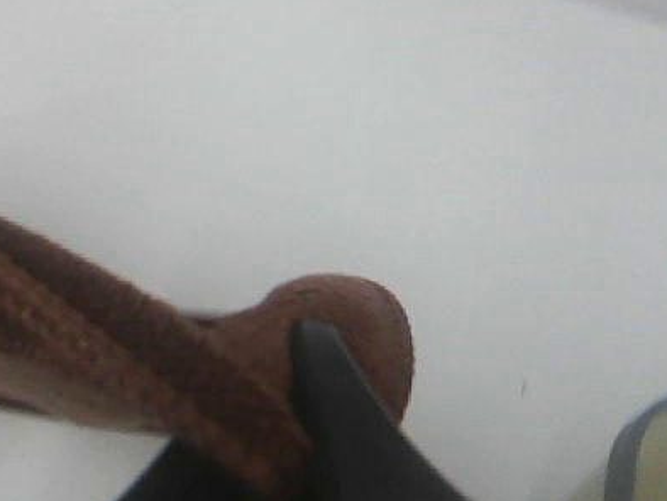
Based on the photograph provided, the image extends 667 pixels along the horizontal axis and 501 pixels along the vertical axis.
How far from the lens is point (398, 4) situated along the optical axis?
74.8 cm

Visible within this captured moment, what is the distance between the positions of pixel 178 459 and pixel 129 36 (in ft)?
2.049

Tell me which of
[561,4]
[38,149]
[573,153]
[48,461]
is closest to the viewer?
[48,461]

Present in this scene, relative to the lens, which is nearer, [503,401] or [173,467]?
[173,467]

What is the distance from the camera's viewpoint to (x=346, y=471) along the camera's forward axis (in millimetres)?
82

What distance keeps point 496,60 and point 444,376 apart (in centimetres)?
31.2

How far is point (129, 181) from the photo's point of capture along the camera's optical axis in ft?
1.898

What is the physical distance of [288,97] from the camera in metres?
0.654

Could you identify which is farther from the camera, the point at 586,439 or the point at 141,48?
the point at 141,48

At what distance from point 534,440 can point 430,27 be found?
0.372 meters

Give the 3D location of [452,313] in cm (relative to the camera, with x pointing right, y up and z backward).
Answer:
(7.8, -4.1, -56.8)

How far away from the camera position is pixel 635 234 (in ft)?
2.103

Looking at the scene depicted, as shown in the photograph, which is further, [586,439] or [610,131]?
[610,131]

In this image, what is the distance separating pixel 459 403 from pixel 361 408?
1.472 feet

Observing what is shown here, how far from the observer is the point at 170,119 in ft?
2.028

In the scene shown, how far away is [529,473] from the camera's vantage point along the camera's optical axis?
513 mm

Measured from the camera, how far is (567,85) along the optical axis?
72.4cm

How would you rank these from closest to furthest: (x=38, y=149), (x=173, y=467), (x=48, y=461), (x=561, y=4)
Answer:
(x=173, y=467) → (x=48, y=461) → (x=38, y=149) → (x=561, y=4)

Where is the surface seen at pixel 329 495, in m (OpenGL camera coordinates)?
(-0.001, -0.022, -0.080)

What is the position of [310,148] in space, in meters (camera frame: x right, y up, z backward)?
(-0.017, 0.076, -0.629)

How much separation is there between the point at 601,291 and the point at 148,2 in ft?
1.380

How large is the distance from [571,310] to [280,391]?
0.517 m

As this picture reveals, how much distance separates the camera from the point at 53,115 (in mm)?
598
